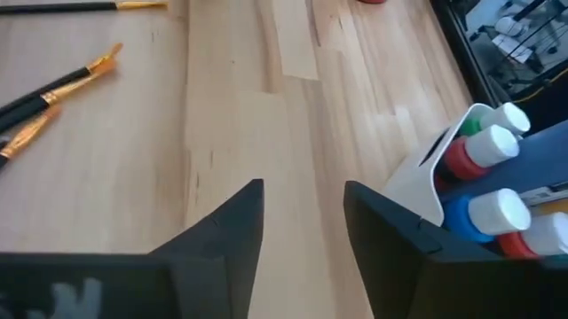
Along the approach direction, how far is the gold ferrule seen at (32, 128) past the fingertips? 3.4 in.
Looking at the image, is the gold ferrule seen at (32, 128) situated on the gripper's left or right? Left.
